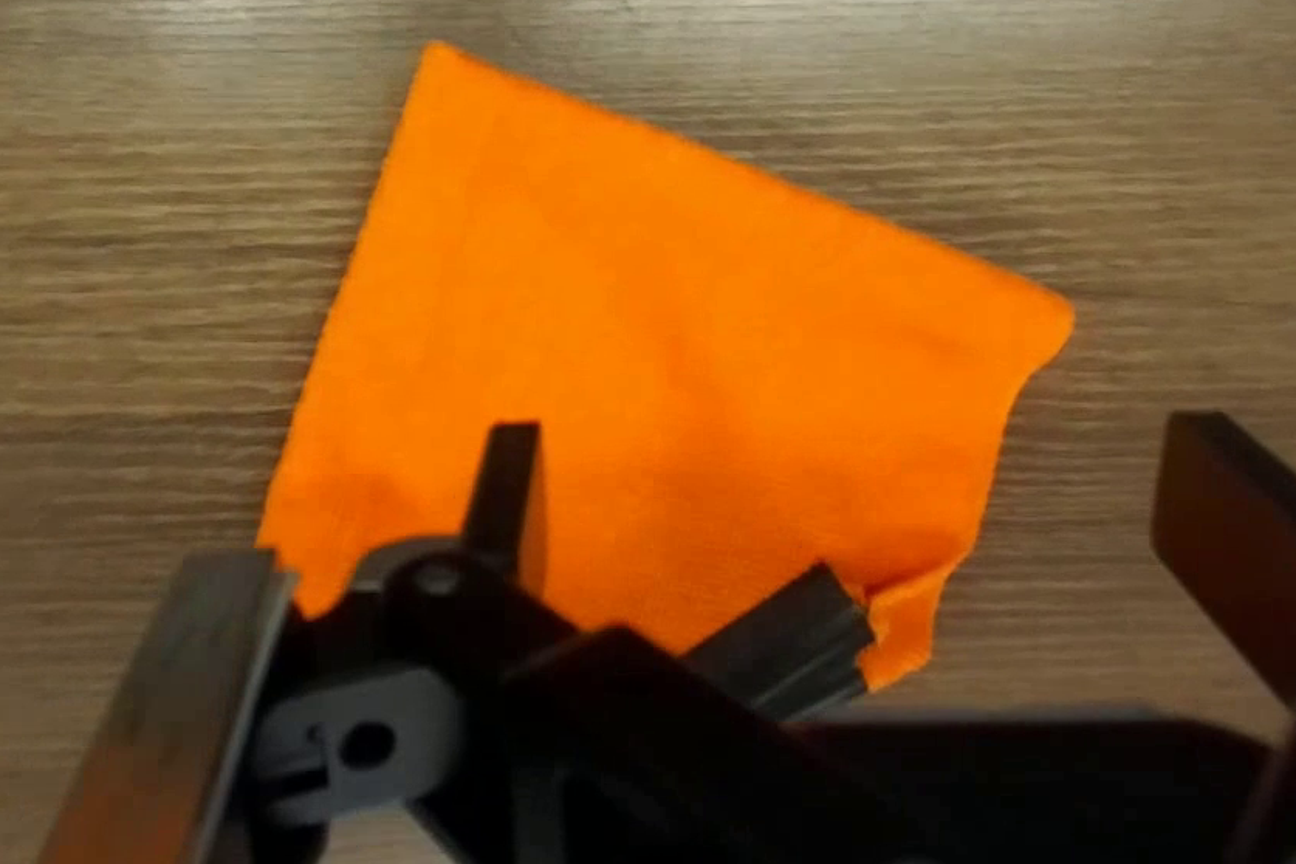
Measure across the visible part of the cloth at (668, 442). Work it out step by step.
True size ≈ 16.7 cm
Edge pixels: (330, 311), (962, 556)
Size in the image = √((962 - 330)² + (556 - 311)²) = 678 px
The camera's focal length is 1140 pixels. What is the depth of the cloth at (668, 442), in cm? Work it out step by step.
Distance = focal length · true size / size in the image = 1140 · 16.7 / 678 = 28.1 cm
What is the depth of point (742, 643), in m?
0.289
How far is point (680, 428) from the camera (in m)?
0.277
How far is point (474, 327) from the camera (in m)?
0.268
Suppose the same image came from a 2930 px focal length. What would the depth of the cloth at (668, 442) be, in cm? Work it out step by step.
Distance = focal length · true size / size in the image = 2930 · 16.7 / 678 = 72.2 cm
